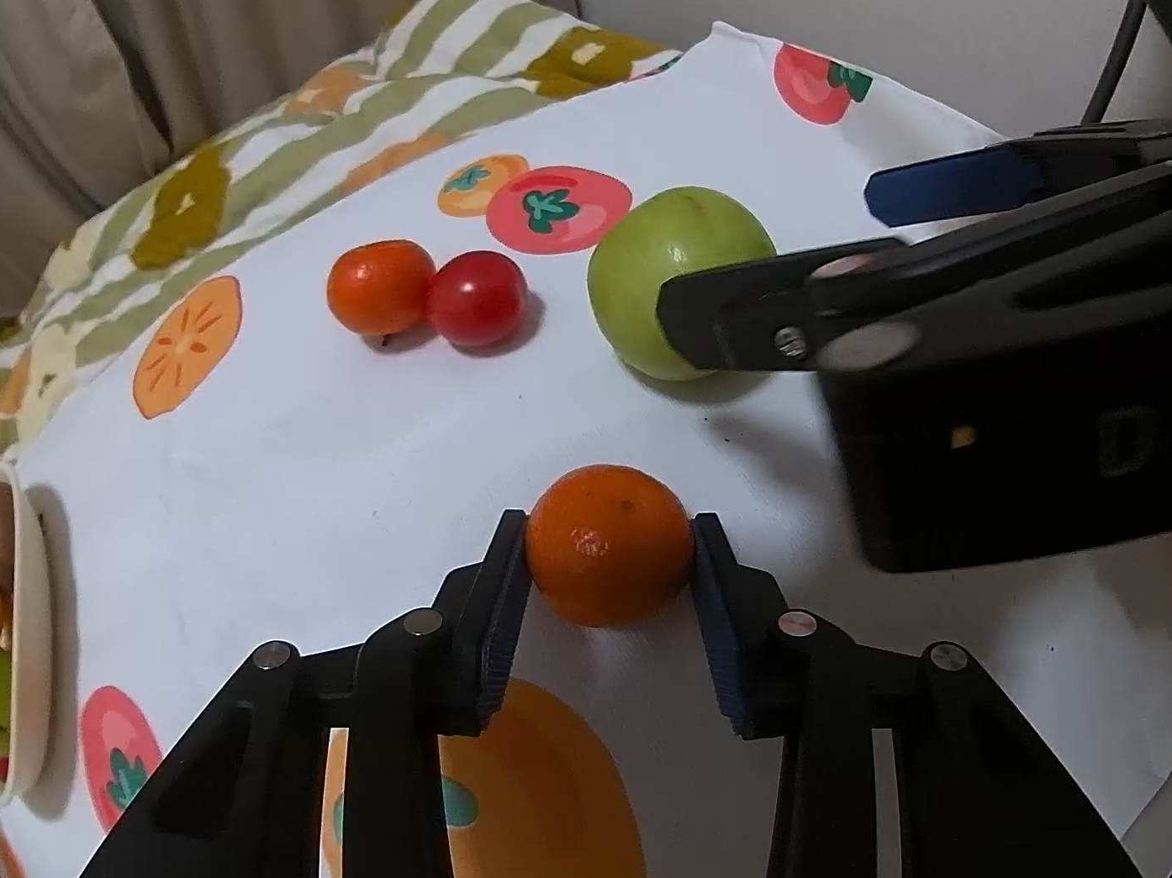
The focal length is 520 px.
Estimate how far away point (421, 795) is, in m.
0.043
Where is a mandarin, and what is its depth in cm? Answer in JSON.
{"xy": [607, 533], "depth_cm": 9.9}
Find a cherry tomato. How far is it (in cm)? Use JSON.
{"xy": [477, 298], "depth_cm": 15.2}
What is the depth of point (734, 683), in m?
0.070
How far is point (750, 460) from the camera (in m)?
0.138
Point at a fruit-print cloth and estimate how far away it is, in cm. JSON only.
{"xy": [299, 484], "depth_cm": 14.6}
